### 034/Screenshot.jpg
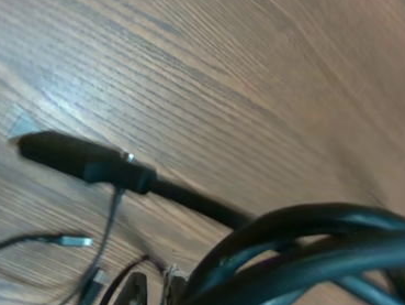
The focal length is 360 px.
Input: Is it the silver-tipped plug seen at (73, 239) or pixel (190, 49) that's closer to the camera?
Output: The silver-tipped plug seen at (73, 239).
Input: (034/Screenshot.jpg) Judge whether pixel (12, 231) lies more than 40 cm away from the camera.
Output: No.
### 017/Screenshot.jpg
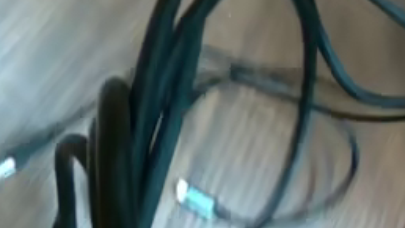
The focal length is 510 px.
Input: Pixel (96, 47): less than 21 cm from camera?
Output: No.
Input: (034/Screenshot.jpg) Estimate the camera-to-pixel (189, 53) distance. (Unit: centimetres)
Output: 36.6 cm.
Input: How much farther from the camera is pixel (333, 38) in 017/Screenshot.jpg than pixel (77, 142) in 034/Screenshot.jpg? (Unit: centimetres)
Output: 8.6 cm.
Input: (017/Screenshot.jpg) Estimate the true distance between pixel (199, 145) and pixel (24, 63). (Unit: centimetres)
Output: 12.6 cm.
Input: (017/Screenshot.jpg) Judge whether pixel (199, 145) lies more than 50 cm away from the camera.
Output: No.
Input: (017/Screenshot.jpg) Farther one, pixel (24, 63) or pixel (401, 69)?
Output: Pixel (401, 69).
